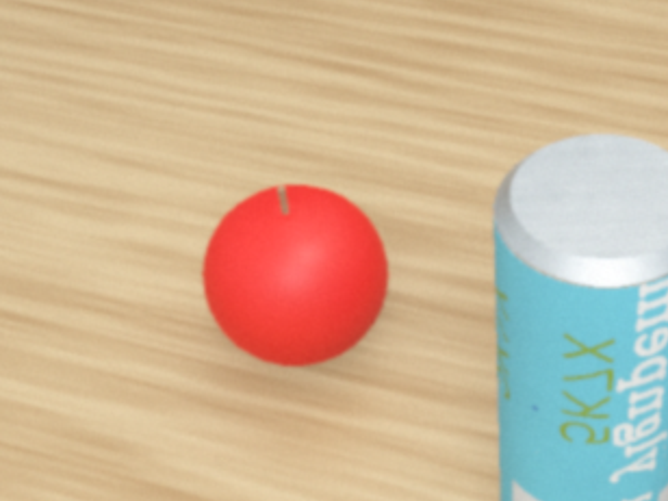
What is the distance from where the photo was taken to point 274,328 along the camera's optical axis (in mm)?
426

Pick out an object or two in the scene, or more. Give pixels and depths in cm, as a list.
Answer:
- can (597, 350): 31.0 cm

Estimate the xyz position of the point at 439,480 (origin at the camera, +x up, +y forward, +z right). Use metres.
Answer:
(-0.073, 0.419, 0.033)

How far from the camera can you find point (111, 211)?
52.9 cm

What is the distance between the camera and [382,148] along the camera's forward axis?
54.1cm

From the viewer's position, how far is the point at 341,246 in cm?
42.7

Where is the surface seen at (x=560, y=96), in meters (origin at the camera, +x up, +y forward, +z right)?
(0.065, 0.555, 0.096)

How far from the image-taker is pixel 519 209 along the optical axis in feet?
1.015

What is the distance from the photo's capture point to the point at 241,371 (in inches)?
18.17

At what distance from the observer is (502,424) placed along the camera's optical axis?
362mm

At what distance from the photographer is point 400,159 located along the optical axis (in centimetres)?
53.5
